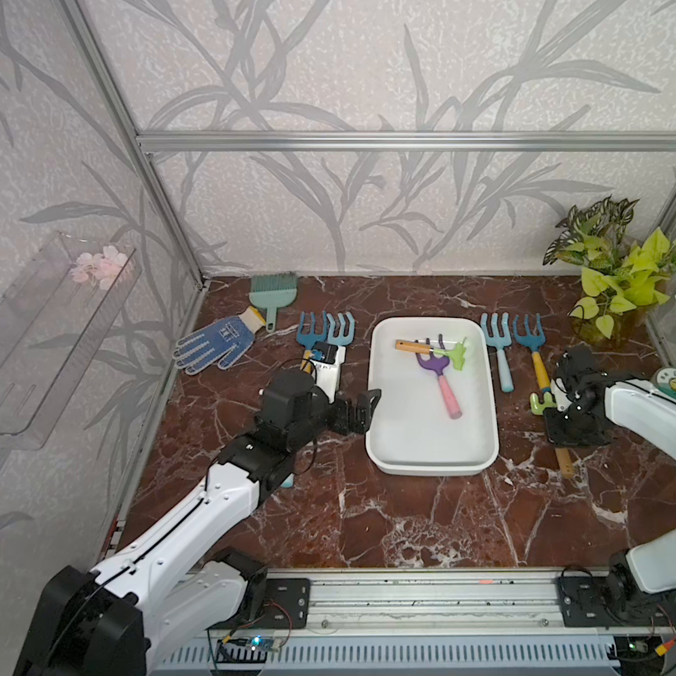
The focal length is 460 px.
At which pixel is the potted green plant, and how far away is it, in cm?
(622, 277), 90.8 cm
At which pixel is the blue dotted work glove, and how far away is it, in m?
(224, 338), 1.097 m
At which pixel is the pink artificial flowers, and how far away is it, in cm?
(101, 268), 78.2 cm
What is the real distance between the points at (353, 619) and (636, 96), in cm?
108.8
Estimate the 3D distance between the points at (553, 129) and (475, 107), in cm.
17.6
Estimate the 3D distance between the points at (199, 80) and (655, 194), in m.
1.023
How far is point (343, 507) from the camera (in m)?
0.853
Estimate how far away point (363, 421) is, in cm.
72.4
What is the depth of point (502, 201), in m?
1.107
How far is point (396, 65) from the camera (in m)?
0.868
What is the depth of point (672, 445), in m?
0.539
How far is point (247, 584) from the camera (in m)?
0.638
